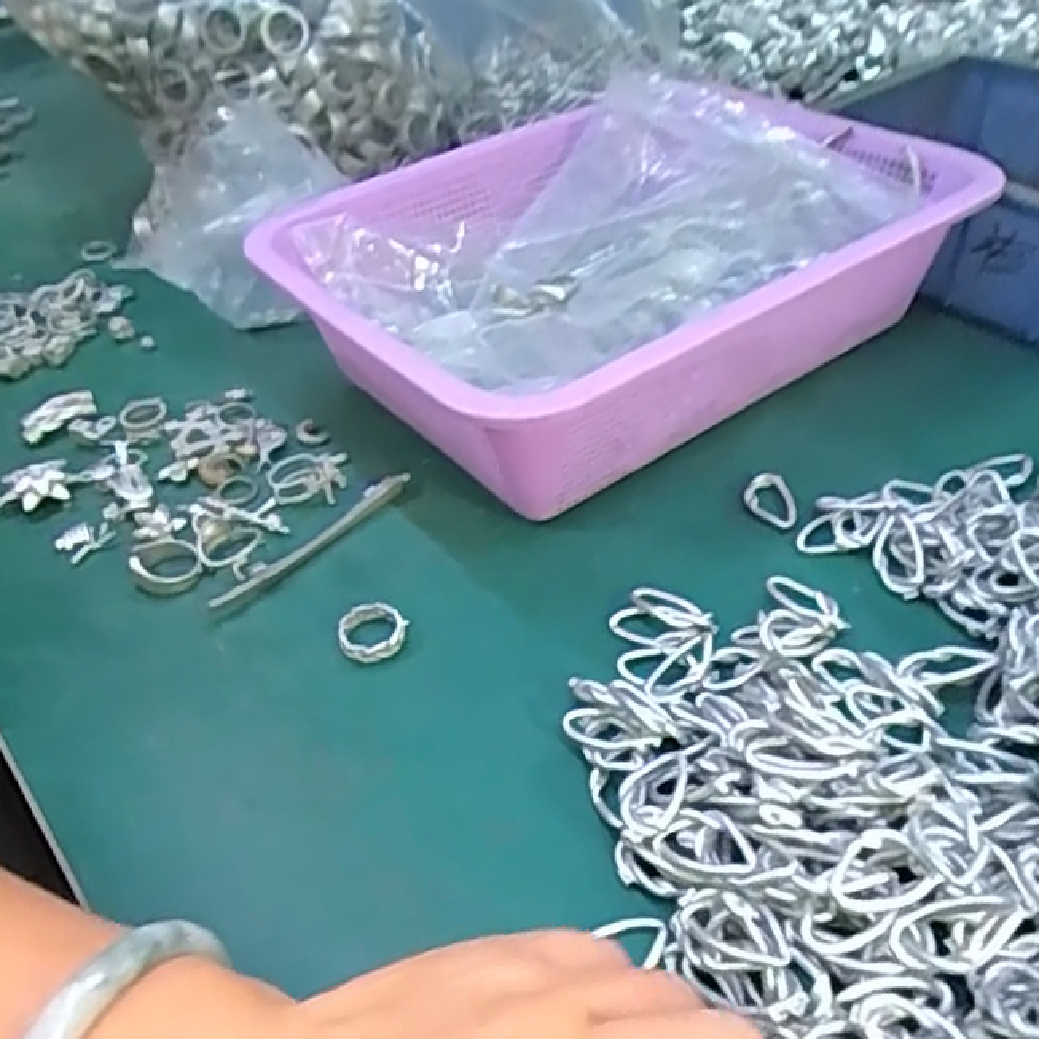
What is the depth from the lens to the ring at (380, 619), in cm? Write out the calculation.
Edge pixels: (336, 632), (408, 632)
True span across the line of sight ≈ 2.6 cm
Span in the image = 408 - 336 = 72 px
Focal length ≈ 970 px
Distance = focal length · true span / span in the image = 970 · 2.6 / 72 = 35.0 cm
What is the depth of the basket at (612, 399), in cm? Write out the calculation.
Edge pixels: (441, 453), (977, 153)
True span across the line of sight ≈ 29.5 cm
Span in the image = √((977 - 441)² + (453 - 153)²) = 614 px
Distance = focal length · true span / span in the image = 970 · 29.5 / 614 = 46.6 cm
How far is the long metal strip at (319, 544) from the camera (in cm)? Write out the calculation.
Edge pixels: (215, 611), (409, 474)
True span across the line of sight ≈ 9.7 cm
Span in the image = √((409 - 215)² + (611 - 474)²) = 237 px
Distance = focal length · true span / span in the image = 970 · 9.7 / 237 = 39.7 cm
